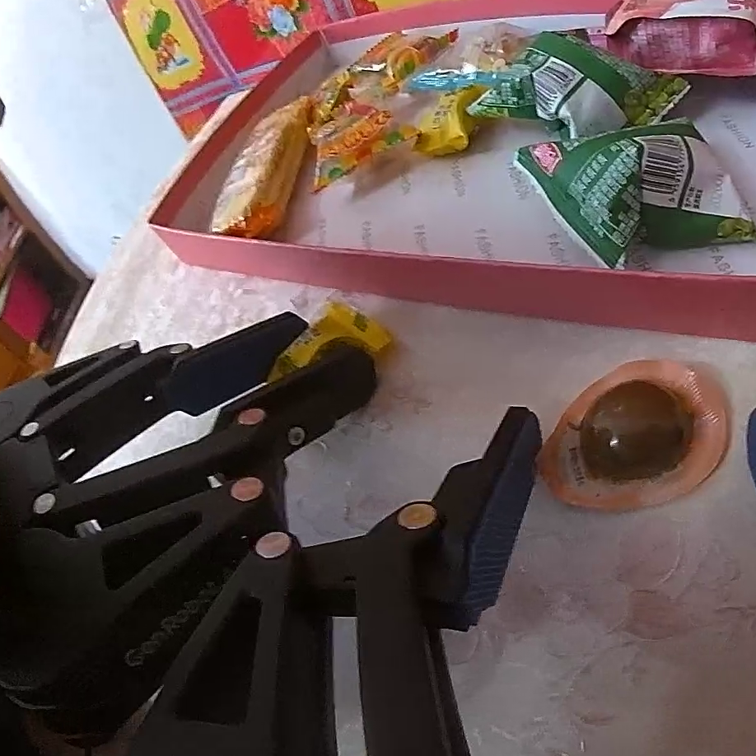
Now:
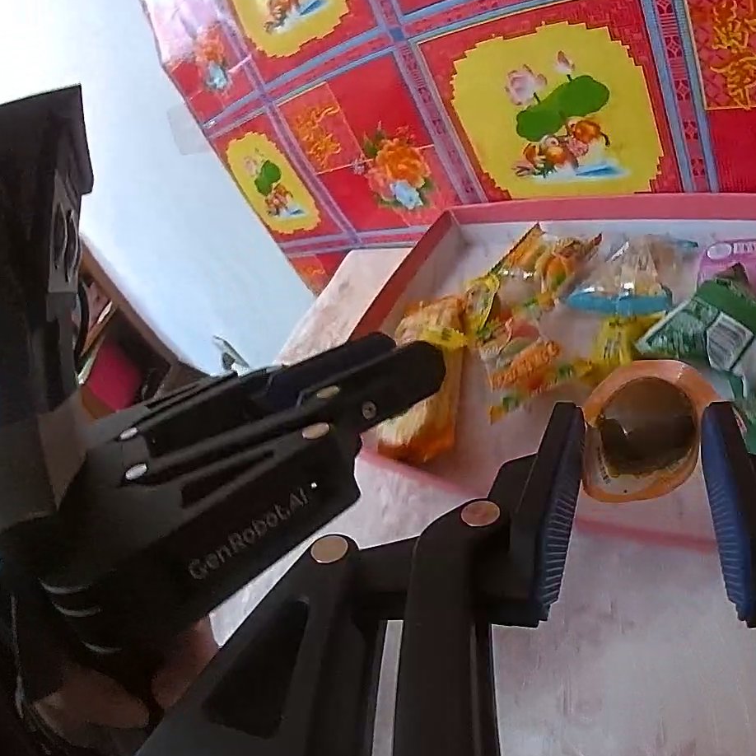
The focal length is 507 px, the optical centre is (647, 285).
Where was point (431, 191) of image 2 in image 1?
[304, 13]
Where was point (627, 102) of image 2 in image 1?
out of view
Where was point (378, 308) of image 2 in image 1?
[234, 121]
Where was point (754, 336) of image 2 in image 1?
[585, 78]
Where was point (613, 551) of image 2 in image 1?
[416, 320]
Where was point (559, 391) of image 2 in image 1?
[388, 161]
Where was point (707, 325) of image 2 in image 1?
[535, 68]
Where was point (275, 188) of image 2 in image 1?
[164, 38]
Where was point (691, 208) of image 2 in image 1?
[550, 2]
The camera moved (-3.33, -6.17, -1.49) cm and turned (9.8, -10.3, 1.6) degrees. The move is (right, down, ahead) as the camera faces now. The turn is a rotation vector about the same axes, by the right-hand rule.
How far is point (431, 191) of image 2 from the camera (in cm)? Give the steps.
Same point in image 1: (304, 13)
Lens distortion: too large to triangulate
Estimated depth: about 31.2 cm
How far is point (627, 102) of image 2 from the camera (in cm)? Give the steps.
Same point in image 1: out of view, so can't triangulate
Estimated depth: about 23.7 cm
